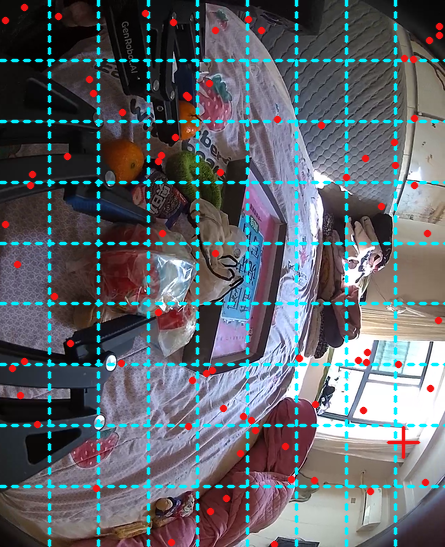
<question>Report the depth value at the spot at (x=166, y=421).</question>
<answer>224 millimetres</answer>
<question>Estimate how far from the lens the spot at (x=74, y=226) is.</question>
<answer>130 millimetres</answer>
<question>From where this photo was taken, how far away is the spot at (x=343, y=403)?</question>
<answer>2400 millimetres</answer>
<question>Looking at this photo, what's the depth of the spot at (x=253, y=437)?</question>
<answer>596 millimetres</answer>
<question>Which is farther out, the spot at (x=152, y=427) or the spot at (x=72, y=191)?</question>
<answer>the spot at (x=152, y=427)</answer>
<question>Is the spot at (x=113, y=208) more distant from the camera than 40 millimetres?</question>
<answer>yep</answer>
